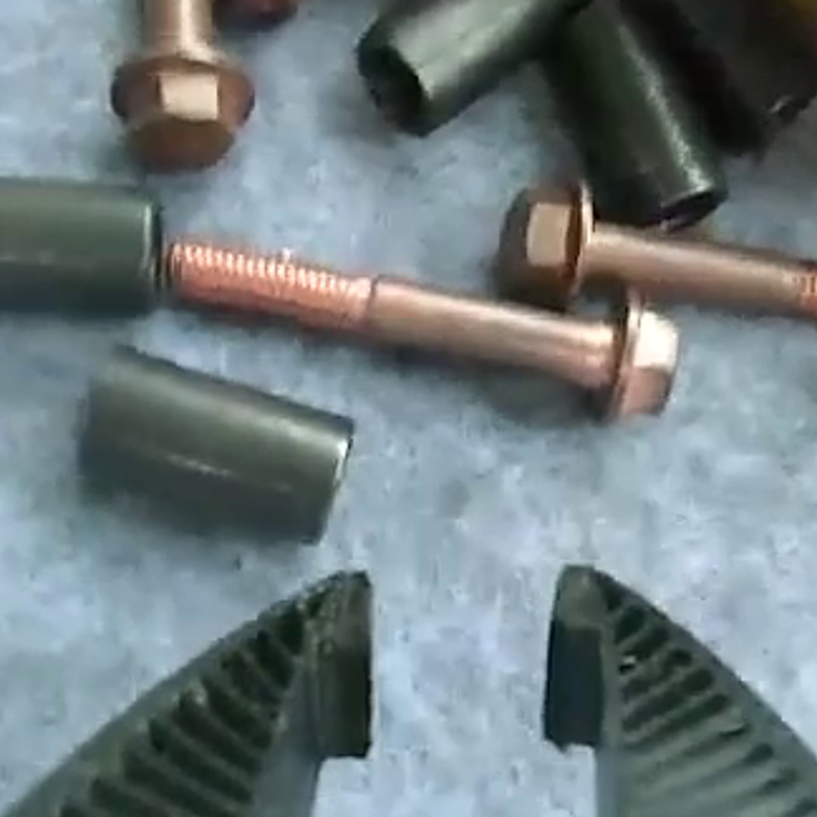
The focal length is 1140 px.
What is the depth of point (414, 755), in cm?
15.4
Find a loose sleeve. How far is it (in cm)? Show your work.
Location: (208, 445)
Opposite edges: (82, 412), (334, 493)
Apparent size = sqrt((334 - 82)**2 + (493 - 412)**2) = 265 px
True size ~ 3.3 cm
Depth = focal length * true size / apparent size = 1140 * 3.3 / 265 = 14.2 cm
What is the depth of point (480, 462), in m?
0.17
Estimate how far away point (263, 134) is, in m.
0.17
